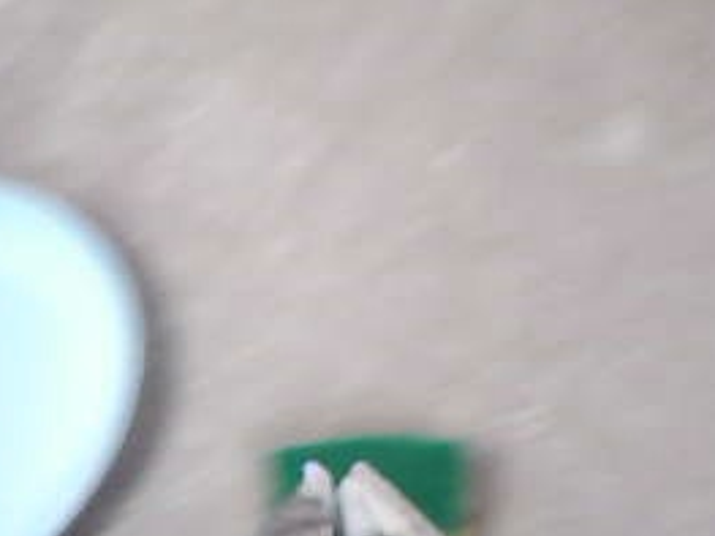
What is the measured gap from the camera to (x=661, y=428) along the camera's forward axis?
1.468 ft

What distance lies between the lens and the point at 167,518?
0.446 metres

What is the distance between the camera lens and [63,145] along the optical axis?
1.818 ft

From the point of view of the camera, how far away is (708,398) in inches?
17.80

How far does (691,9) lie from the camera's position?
56.7 centimetres

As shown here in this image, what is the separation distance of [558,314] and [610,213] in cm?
5.4

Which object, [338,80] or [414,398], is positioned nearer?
[414,398]

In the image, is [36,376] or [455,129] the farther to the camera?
[455,129]

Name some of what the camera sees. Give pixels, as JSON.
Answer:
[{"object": "cloth", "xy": [414, 474]}]

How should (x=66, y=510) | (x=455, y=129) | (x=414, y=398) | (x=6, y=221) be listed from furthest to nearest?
1. (x=455, y=129)
2. (x=6, y=221)
3. (x=414, y=398)
4. (x=66, y=510)

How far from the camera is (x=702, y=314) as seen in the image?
0.473 m

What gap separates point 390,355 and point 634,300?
0.098m

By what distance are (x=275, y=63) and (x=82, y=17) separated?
10.5 cm

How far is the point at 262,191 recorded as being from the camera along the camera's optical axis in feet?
1.736

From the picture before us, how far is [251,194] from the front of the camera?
1.734ft

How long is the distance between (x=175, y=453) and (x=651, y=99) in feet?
0.839

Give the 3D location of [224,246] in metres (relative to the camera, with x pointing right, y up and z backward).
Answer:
(-0.056, 0.009, -0.513)

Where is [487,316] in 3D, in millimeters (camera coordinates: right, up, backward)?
(51, -19, -482)
